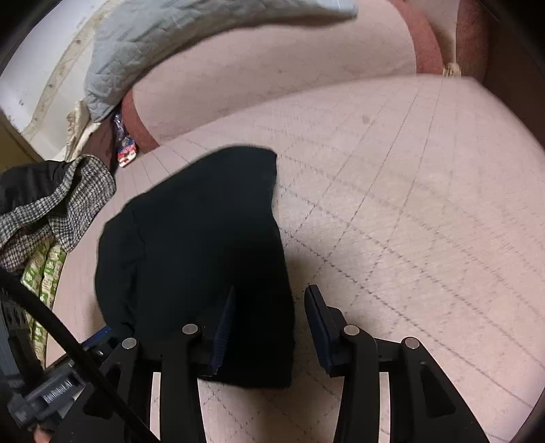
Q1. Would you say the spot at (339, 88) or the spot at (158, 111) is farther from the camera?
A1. the spot at (158, 111)

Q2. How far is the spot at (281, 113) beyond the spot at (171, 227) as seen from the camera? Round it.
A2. 5 in

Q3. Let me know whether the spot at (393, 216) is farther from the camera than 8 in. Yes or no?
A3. no

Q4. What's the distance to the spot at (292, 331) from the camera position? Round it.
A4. 5 in

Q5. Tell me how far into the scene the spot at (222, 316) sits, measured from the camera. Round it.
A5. 4 in

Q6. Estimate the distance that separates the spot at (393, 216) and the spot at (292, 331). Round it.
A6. 5 in

